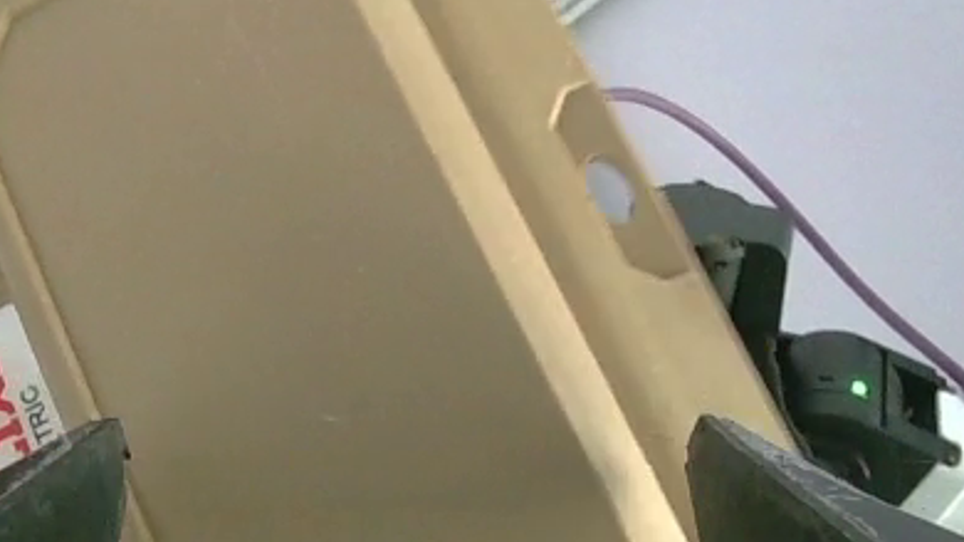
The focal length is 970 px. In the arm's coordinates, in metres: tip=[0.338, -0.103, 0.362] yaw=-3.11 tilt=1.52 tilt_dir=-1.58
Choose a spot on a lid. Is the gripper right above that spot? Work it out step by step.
Lid: pixel (334, 362)
Where the gripper would land: (259, 522)
Error right in the image ~ 0.000 m
Error up in the image ~ 0.023 m
Image right, in the arm's axes = (cos(yaw), sin(yaw)) = (cos(-3.11), sin(-3.11)) = (-1.000, -0.032)
Image up, in the arm's axes = (-sin(yaw), cos(yaw)) = (0.032, -1.000)
Move = error right * image right + error up * image up = 0.000 * (-1.000, -0.032) + 0.023 * (0.032, -1.000) = (0.001, -0.023) m
Goal = tip + move = (0.338, -0.103) + (0.001, -0.023) = (0.339, -0.126) m
Distance to move = sqrt(0.001**2 + (-0.023)**2) = 0.023 m
Lined up (within 0.02 m)? 0.023 >= 0.02, so no
